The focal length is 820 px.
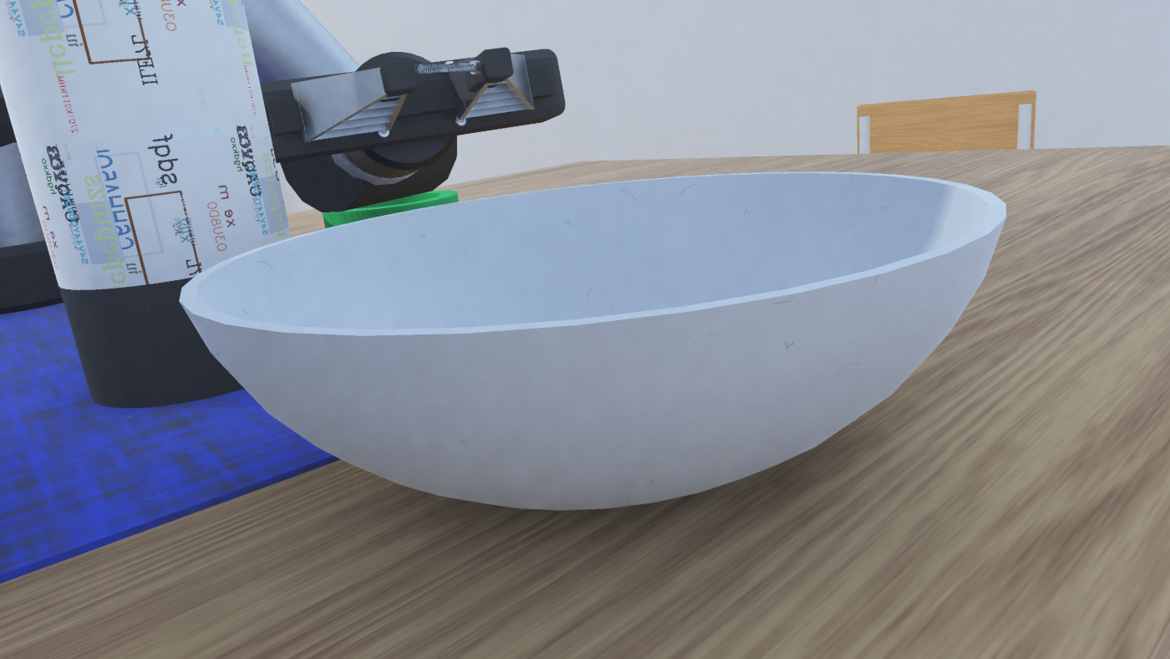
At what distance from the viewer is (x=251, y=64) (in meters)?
0.276

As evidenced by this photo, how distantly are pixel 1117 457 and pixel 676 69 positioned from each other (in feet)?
10.396

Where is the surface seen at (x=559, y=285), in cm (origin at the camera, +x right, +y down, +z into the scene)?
(-0.8, -1.4, 26.8)

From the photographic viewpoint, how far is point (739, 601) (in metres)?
0.137

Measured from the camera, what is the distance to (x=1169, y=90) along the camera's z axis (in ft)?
11.759

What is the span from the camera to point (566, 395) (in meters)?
0.115

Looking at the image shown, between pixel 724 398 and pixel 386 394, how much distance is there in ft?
0.162

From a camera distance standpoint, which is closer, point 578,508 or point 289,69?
point 578,508

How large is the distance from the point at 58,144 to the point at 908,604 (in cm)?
25.7

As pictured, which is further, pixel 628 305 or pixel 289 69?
pixel 289 69

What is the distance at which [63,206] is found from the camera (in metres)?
0.250

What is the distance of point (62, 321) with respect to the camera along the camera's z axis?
0.418 metres

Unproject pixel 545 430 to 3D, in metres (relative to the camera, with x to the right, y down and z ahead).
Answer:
(-0.006, 0.015, 0.120)

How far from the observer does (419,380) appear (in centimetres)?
11.7

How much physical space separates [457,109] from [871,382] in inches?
10.25

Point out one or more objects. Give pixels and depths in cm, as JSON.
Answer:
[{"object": "bowl", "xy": [607, 374], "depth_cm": 11.3}]

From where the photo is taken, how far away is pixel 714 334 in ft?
0.367

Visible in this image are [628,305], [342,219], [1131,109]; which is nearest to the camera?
[628,305]
